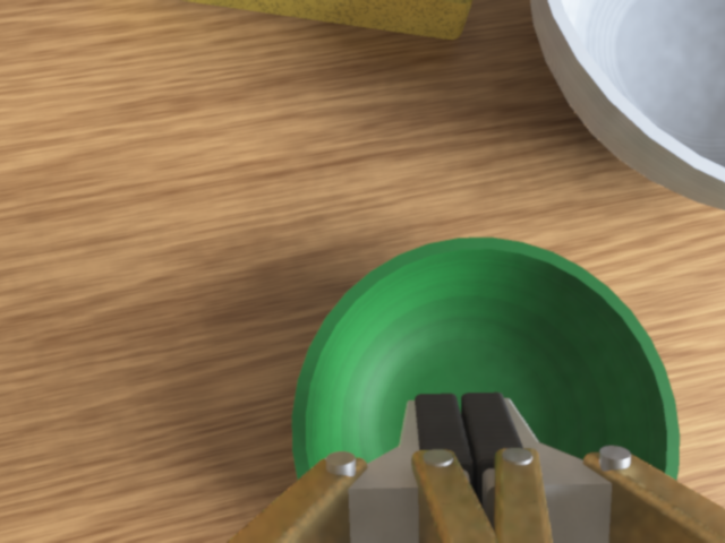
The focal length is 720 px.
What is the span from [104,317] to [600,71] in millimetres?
134

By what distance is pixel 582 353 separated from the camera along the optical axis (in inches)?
7.10

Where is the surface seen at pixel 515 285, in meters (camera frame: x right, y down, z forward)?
(0.038, 0.004, 0.180)

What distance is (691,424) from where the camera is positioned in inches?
7.48

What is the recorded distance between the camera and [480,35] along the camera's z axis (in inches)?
8.45

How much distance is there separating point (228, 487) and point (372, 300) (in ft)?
0.19

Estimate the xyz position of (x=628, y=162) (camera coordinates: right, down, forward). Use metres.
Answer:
(0.064, -0.026, 0.172)

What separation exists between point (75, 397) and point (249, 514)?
5.2 cm

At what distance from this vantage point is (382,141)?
204 mm

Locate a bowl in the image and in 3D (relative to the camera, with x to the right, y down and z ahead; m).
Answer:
(485, 343), at (0.032, 0.019, 0.188)

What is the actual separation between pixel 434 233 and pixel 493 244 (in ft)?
0.10

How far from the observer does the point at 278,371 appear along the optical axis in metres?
0.19

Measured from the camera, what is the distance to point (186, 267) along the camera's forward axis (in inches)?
7.58

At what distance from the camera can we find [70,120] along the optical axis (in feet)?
0.66

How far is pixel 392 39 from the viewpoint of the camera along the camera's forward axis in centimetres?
21.3
